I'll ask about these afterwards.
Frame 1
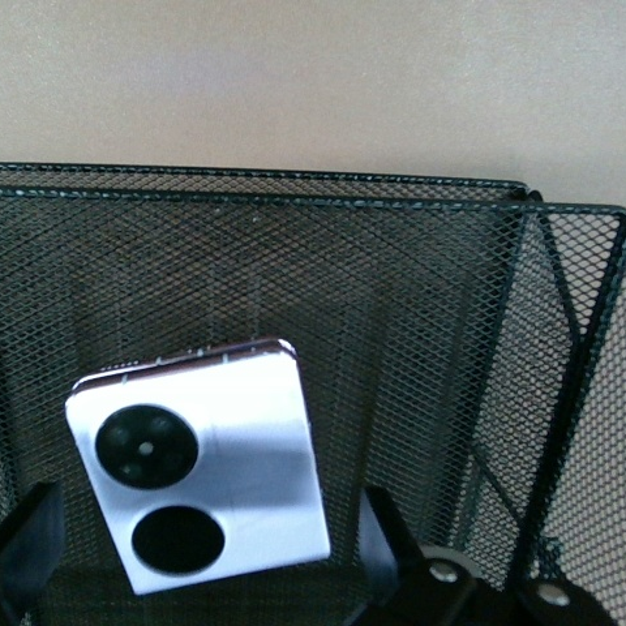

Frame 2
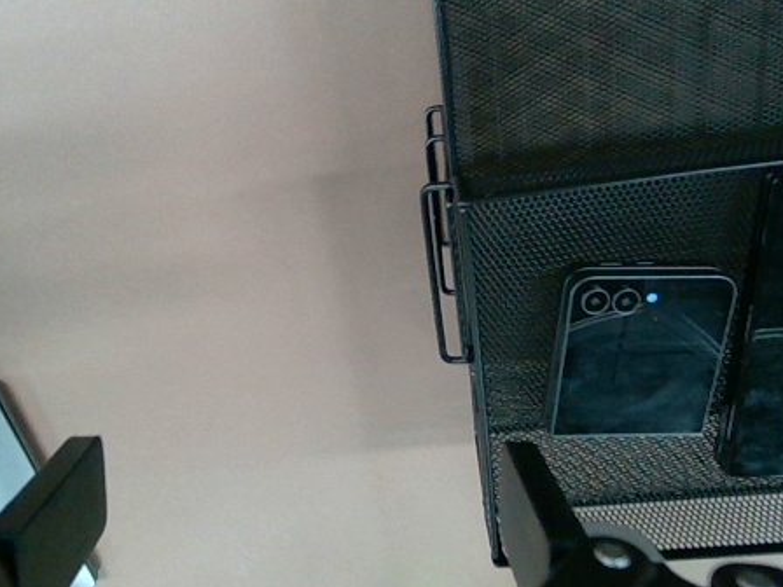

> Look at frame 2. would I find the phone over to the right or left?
Right
